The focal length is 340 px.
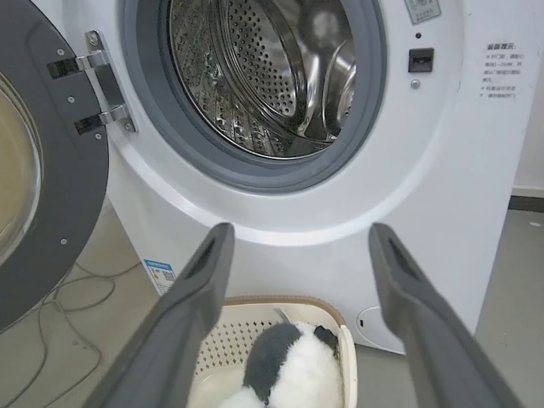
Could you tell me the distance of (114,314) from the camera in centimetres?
78.7

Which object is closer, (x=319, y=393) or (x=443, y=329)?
(x=443, y=329)

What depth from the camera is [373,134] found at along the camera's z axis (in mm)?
380

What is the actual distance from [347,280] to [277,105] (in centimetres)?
46.9

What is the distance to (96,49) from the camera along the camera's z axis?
1.556 feet

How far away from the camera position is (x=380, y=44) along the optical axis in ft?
1.069

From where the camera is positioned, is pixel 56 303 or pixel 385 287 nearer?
pixel 385 287

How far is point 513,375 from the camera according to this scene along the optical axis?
19.73 inches

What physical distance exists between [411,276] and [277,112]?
2.484 feet

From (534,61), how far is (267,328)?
462 millimetres

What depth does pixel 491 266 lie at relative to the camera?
384mm

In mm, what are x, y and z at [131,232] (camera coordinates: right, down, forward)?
(-265, 54, 658)

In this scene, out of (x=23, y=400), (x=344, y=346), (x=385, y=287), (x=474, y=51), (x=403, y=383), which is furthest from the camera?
(x=23, y=400)

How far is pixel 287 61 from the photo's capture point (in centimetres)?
75.1

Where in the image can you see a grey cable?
[25,355]

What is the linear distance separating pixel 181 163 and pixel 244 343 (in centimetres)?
31.9

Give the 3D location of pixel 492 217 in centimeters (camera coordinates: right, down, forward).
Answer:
(24.0, 1.5, 35.2)

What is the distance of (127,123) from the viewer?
523 millimetres
